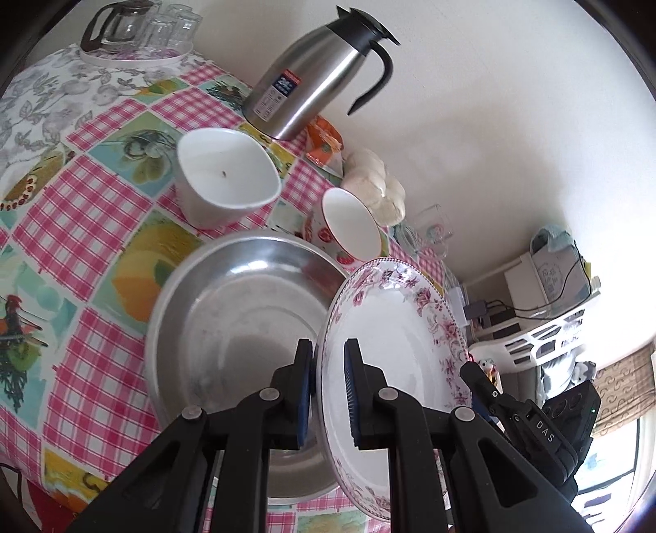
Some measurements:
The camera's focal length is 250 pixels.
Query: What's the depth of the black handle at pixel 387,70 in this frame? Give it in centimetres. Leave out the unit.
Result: 28.1
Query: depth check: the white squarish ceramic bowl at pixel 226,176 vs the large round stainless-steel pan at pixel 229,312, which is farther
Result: white squarish ceramic bowl
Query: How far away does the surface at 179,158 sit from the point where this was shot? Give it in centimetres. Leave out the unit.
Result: 17.6
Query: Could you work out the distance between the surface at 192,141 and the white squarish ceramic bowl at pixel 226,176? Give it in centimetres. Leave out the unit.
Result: 8.0
